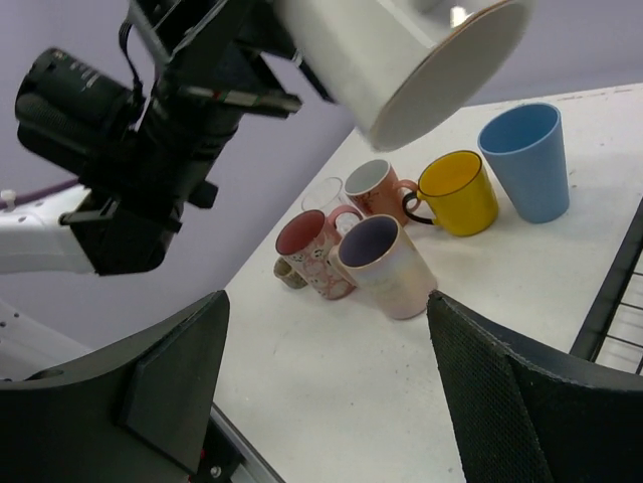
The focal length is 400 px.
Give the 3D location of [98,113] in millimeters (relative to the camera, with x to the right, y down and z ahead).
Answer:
(-148, -86, 250)

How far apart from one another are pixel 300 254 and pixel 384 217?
5.07 inches

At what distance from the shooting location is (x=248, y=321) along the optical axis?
0.706 m

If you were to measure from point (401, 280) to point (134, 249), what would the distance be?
0.287 meters

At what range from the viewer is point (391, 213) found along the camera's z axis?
1.991 feet

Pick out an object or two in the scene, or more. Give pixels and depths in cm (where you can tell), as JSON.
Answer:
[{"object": "orange-pink mug", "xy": [375, 184], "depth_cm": 57.0}, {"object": "pink patterned mug", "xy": [314, 252], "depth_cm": 54.7}, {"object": "beige mug", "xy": [387, 267], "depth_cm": 44.9}, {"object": "blue tumbler", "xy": [522, 161], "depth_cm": 42.2}, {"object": "clear glass", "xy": [325, 194]}, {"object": "yellow mug", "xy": [457, 191], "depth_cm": 49.2}]

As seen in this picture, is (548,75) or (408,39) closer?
(408,39)

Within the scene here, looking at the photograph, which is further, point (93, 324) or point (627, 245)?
point (93, 324)

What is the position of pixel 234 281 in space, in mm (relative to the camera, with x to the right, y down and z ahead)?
(-198, 70, 826)

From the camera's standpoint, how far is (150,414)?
8.6cm

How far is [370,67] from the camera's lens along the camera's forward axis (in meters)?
0.154

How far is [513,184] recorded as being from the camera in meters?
0.457

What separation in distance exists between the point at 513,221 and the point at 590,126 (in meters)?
0.191

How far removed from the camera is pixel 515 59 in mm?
674

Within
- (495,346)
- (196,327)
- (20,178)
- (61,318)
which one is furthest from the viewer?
(61,318)

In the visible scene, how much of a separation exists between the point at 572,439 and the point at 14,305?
0.810 meters

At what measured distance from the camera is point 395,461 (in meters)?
0.403

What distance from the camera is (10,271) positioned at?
32.8cm
